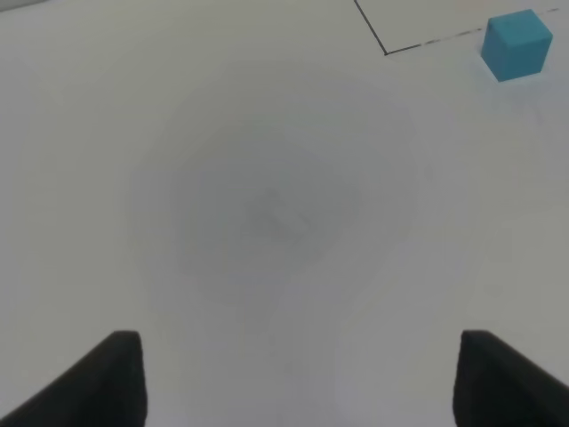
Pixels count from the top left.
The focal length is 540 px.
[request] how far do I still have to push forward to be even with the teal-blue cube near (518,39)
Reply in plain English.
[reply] For the fingertips to be even with the teal-blue cube near (518,39), the arm must advance 341 millimetres.
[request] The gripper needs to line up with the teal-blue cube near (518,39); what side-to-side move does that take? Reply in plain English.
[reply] The horizontal offset in the image from the tool tip to the teal-blue cube near (518,39) is 177 millimetres right.
